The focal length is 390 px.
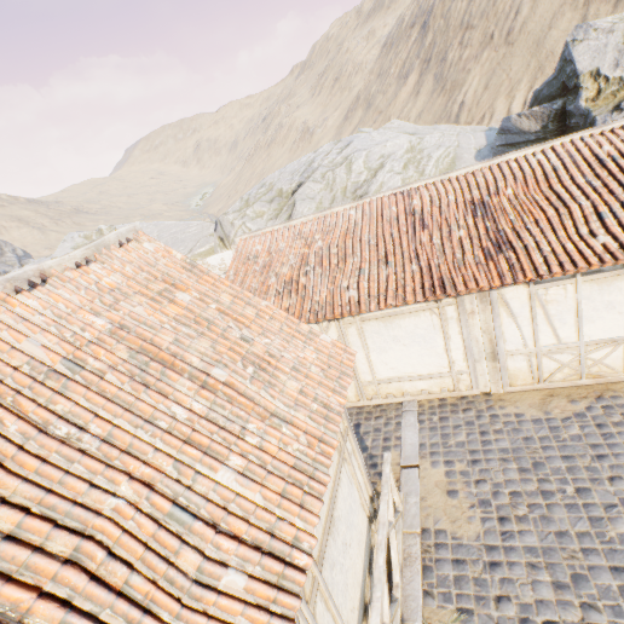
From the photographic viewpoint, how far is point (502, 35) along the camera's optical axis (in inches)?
1510

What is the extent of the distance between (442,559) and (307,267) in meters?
6.42

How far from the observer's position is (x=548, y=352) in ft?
27.4

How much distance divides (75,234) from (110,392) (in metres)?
37.1

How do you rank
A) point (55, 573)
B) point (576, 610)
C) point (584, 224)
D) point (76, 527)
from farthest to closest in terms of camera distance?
point (584, 224), point (576, 610), point (76, 527), point (55, 573)

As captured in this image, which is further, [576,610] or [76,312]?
[576,610]

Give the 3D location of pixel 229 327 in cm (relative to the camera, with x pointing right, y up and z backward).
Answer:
(-120, -22, -552)

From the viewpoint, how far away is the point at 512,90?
3427 centimetres

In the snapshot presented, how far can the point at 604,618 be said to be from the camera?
16.0ft

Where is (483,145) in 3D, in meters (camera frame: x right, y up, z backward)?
(9.50, 9.27, -22.41)

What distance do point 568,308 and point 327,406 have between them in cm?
570

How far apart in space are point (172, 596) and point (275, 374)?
2812 millimetres

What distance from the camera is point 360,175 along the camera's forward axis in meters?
20.1

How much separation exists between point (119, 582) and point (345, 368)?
13.3 ft

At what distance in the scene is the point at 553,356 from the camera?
837cm

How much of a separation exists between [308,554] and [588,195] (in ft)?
26.6

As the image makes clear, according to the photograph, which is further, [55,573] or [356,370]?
[356,370]

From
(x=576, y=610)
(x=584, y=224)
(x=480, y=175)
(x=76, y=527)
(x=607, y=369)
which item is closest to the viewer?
(x=76, y=527)

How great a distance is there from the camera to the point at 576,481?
6.59m

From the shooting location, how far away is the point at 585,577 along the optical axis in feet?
17.5

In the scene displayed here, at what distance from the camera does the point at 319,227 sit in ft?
35.2

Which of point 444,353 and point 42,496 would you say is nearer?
point 42,496

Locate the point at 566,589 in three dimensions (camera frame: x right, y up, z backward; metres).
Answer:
(3.40, -3.72, -5.26)
